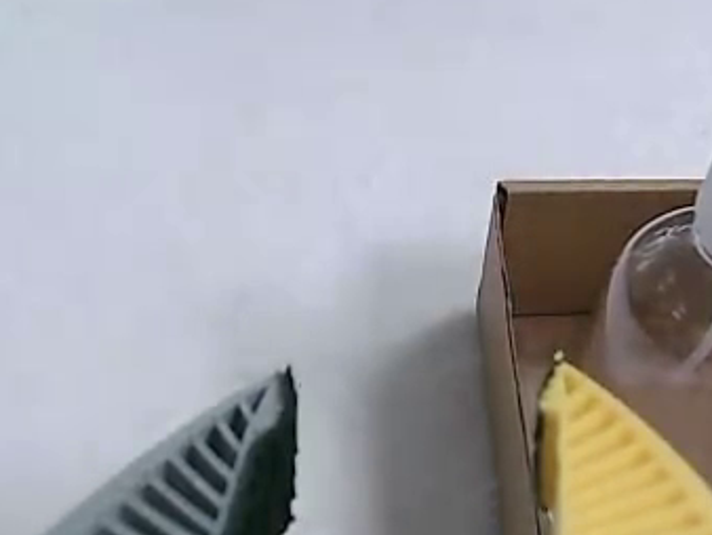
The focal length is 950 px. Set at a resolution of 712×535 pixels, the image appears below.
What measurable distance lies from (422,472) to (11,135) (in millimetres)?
194

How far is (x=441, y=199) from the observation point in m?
0.323

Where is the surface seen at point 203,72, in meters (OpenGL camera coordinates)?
(-0.059, 0.076, -0.366)

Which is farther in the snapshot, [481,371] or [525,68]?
[525,68]

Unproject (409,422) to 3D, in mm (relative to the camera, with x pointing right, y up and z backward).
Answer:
(15, -43, -268)

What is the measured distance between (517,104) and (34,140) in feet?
0.582

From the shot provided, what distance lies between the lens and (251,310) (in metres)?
0.293

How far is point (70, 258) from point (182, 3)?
14.2 cm

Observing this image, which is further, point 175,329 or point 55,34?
point 55,34

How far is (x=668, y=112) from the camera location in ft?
1.153

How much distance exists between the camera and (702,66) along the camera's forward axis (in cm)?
36.9

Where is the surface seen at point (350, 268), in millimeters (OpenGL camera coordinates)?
(-2, 0, -303)

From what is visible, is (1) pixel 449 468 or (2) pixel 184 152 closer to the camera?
(1) pixel 449 468

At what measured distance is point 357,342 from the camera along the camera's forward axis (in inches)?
11.20

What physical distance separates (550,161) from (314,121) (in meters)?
0.087

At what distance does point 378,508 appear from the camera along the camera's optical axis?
0.252 m

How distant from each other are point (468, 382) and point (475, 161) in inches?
3.62

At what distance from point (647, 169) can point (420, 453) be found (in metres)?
0.140

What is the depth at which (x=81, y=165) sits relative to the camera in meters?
0.333

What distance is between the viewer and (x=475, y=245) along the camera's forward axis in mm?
310

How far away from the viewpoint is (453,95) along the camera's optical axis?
1.172 ft
